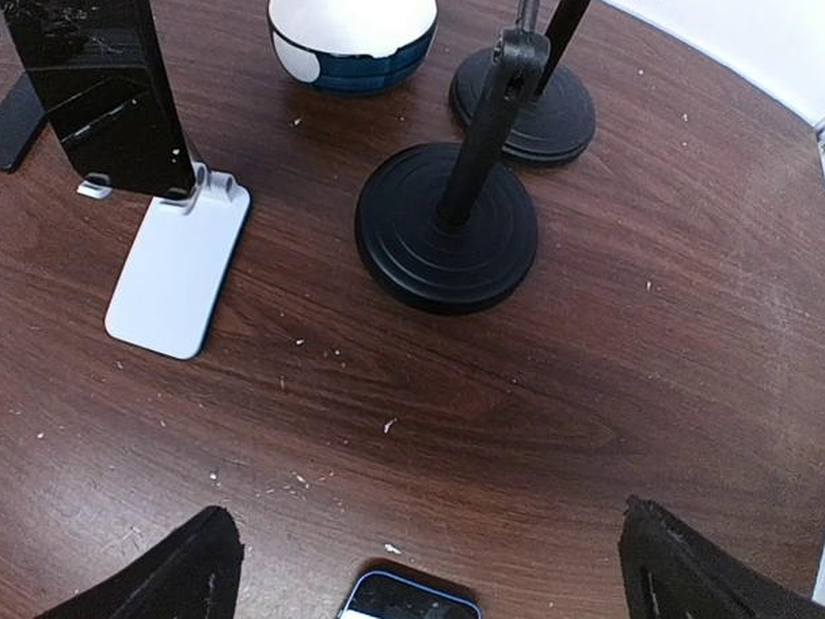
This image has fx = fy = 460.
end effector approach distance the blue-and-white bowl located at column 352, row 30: 236 mm
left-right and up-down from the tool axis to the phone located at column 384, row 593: 22 mm to the left, 139 mm down
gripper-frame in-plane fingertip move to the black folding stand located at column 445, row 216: 10 mm to the right, 22 mm up
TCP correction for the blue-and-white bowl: 47 mm to the left, 134 mm up
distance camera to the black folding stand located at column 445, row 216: 258 mm
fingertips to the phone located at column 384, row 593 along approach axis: 61 mm
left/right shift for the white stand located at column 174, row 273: 148 mm to the left
